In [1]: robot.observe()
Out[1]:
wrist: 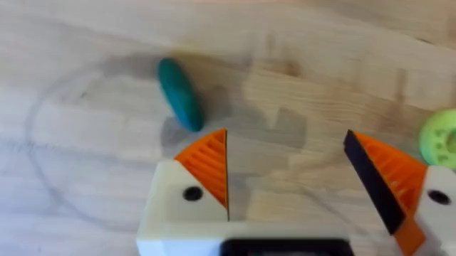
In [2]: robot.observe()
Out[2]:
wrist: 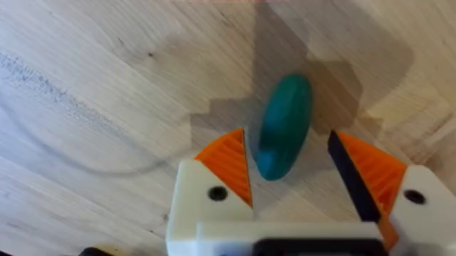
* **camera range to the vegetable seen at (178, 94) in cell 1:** 279 millimetres
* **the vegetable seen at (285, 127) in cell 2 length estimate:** 82 millimetres
